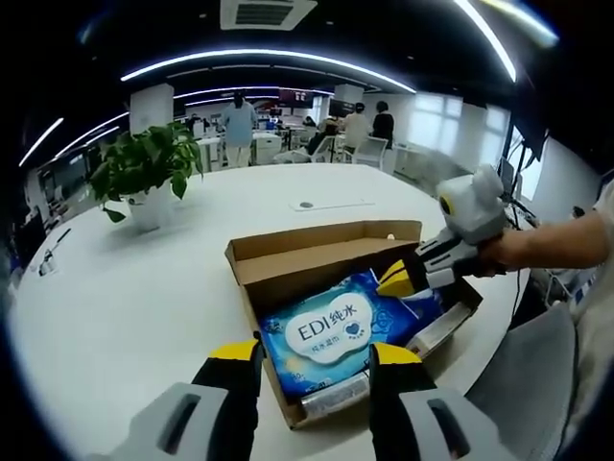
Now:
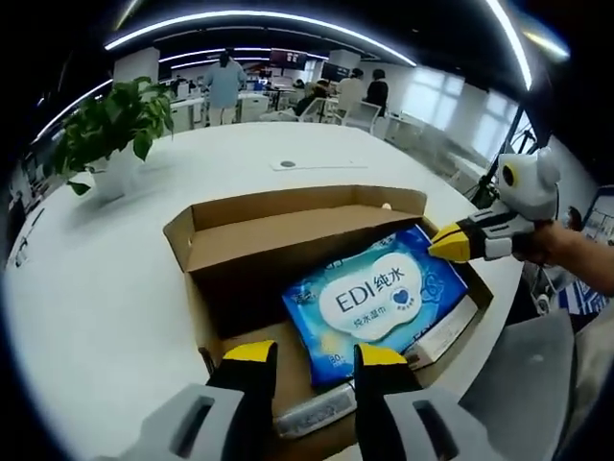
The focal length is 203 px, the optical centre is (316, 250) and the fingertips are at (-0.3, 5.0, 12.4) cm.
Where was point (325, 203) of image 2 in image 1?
[342, 236]
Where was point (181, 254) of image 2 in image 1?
[236, 274]
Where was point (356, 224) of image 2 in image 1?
[364, 251]
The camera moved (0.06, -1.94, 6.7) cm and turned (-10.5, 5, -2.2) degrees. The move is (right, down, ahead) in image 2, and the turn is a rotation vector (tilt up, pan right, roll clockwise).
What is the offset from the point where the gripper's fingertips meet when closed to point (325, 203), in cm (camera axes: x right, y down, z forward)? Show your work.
In image 1: (342, 236)
Lens distortion: small
Corrected for the turn = (342, 236) rotated by (10.5, -5, 2.2) degrees = (326, 199)
Parallax in y = 199 - 203 = -4 px, too small to triangulate
Estimated depth ≈ 34.9 cm
Right of the camera ≈ 1.6 cm
Down from the camera ≈ -8.4 cm
Offset = (right, down, depth) - fingertips = (1.6, -8.4, 34.9) - (-0.3, 5.0, 12.4) = (1.9, -13.4, 22.5) cm
Between the fingers? no
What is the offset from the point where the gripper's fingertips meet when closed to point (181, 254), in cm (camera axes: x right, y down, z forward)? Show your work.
In image 1: (236, 274)
Lens distortion: too large to triangulate
Estimated depth ≈ 14.0 cm
Right of the camera ≈ -11.1 cm
Down from the camera ≈ 0.3 cm
Offset = (right, down, depth) - fingertips = (-11.1, 0.3, 14.0) - (-0.3, 5.0, 12.4) = (-10.8, -4.7, 1.6) cm
Between the fingers? no
